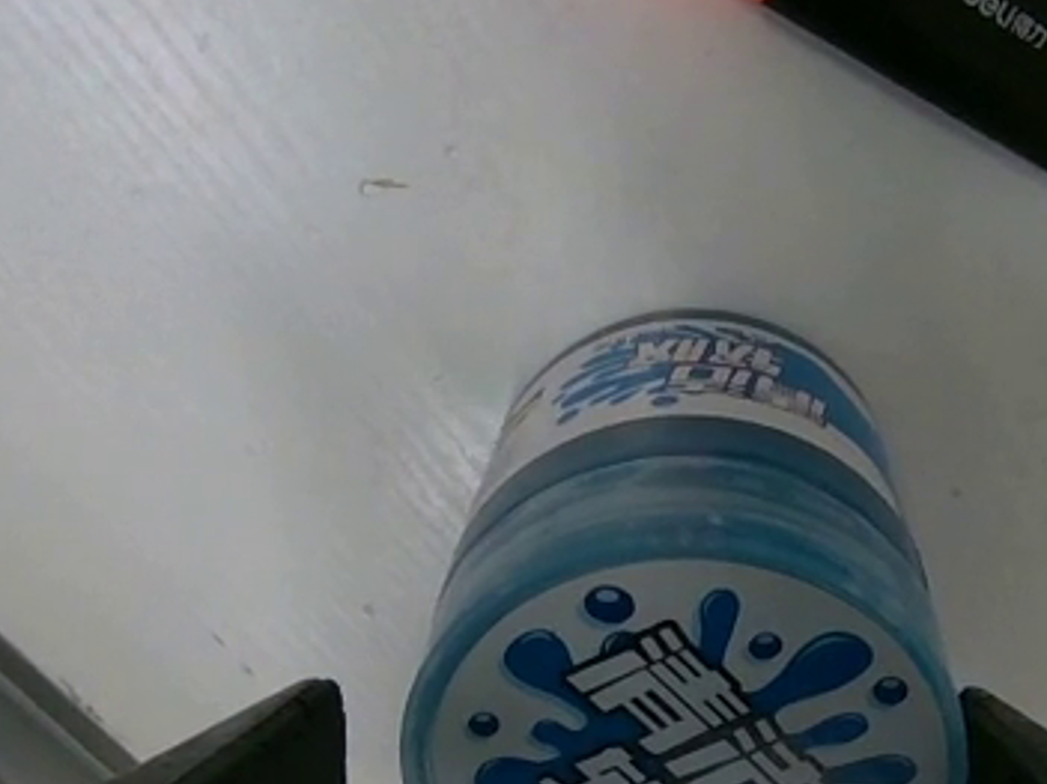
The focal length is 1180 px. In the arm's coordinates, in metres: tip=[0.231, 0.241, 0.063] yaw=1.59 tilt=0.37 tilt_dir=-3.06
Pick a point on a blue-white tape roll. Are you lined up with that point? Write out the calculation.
Blue-white tape roll: at (687, 731)
Spot straight below the gripper: (636, 711)
Offset right in the image ~ 0.006 m
Offset up in the image ~ 0.011 m
Image right, in the arm's axes = (cos(yaw), sin(yaw)) = (cos(1.59), sin(1.59)) = (-0.019, 1.000)
Image up, in the arm's axes = (-sin(yaw), cos(yaw)) = (-1.000, -0.019)
Move = offset right * image right + offset up * image up = 0.006 * (-0.019, 1.000) + 0.011 * (-1.000, -0.019) = (-0.011, 0.006) m
Goal = tip + move = (0.231, 0.241) + (-0.011, 0.006) = (0.220, 0.247) m
Distance to move = sqrt((-0.011)**2 + 0.006**2) = 0.013 m
Lined up (within 0.02 m)? 0.013 < 0.02, so yes
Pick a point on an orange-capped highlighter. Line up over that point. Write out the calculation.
Orange-capped highlighter: at (1015, 4)
Spot straight below the gripper: (636, 711)
Offset right in the image ~ 0.045 m
Offset up in the image ~ 0.080 m
Image right, in the arm's axes = (cos(yaw), sin(yaw)) = (cos(1.59), sin(1.59)) = (-0.019, 1.000)
Image up, in the arm's axes = (-sin(yaw), cos(yaw)) = (-1.000, -0.019)
Move = offset right * image right + offset up * image up = 0.045 * (-0.019, 1.000) + 0.080 * (-1.000, -0.019) = (-0.081, 0.043) m
Goal = tip + move = (0.231, 0.241) + (-0.081, 0.043) = (0.150, 0.284) m
Distance to move = sqrt((-0.081)**2 + 0.043**2) = 0.092 m
Lined up before moving (within 0.02 m)? 0.092 >= 0.02, so no
